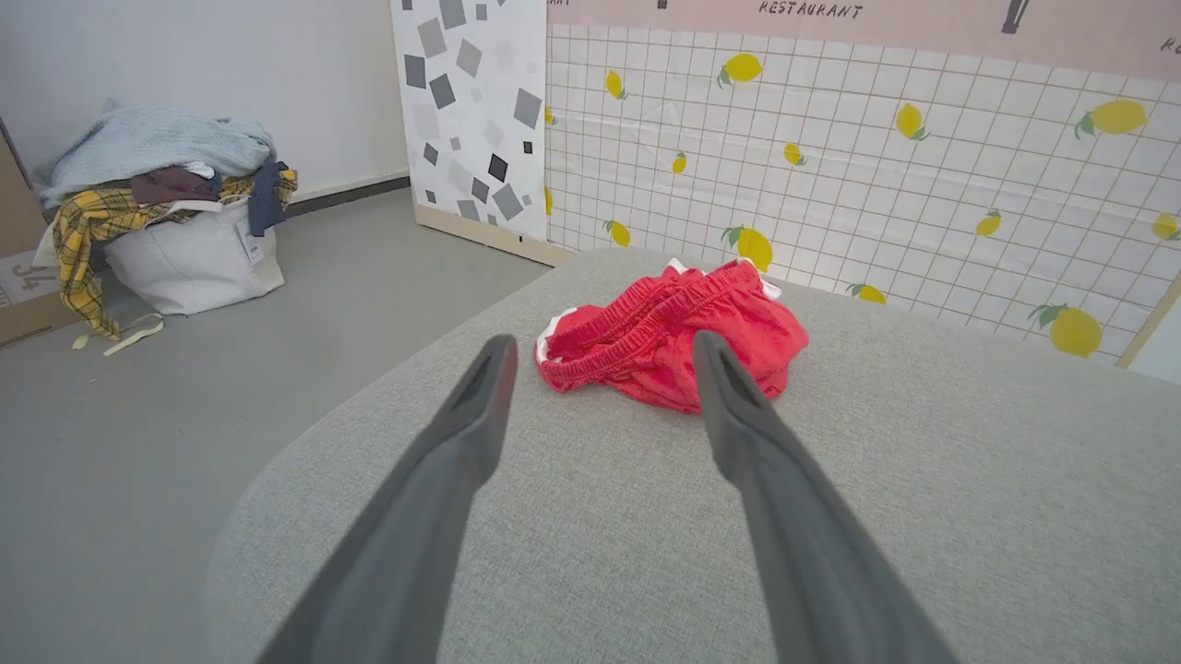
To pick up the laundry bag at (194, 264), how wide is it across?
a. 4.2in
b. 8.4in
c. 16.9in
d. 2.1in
b
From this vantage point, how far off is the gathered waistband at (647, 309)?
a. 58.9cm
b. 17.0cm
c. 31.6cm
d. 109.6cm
c
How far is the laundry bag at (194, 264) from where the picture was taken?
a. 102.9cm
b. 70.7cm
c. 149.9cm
a
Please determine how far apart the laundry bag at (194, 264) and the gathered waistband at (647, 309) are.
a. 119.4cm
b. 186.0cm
a
